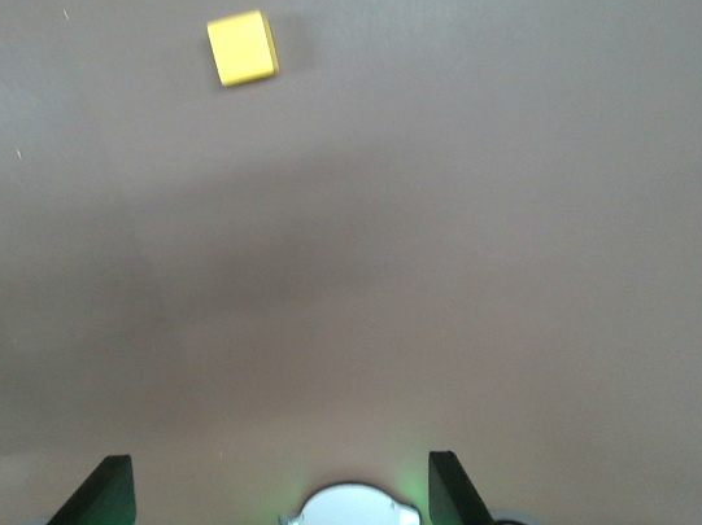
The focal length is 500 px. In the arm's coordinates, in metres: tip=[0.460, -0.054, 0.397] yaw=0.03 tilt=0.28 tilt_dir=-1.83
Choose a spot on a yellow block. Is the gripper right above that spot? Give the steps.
Yellow block: pixel (240, 36)
Going straight down, the gripper lands at: (329, 194)
Gap right in the picture ≈ -0.076 m
Gap up in the picture ≈ 0.151 m
Picture right, in the arm's axes = (cos(yaw), sin(yaw)) = (cos(0.03), sin(0.03)) = (1.000, 0.030)
Picture up, in the arm's axes = (-sin(yaw), cos(yaw)) = (-0.030, 1.000)
Move = gap right × picture right + gap up × picture up = -0.076 × (1.000, 0.030) + 0.151 × (-0.030, 1.000) = (-0.081, 0.149) m
Target = tip + move = (0.460, -0.054) + (-0.081, 0.149) = (0.379, 0.095) m
Distance to move = √((-0.081)² + 0.149²) = 0.170 m
Lined up (within 0.02 m)? 0.170 ≥ 0.02, so no
